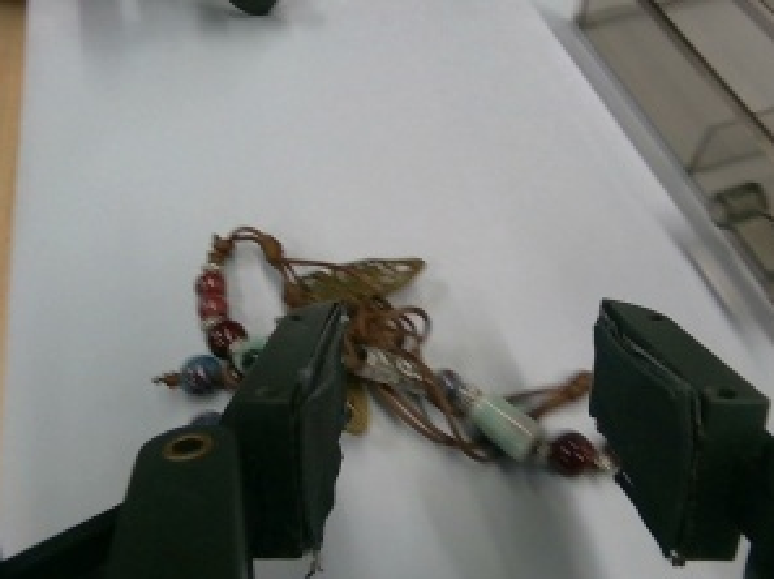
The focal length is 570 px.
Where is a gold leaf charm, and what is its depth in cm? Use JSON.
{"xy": [366, 280], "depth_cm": 14.2}
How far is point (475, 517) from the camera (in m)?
0.124
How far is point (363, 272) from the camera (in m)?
0.145
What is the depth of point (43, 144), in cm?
18.5
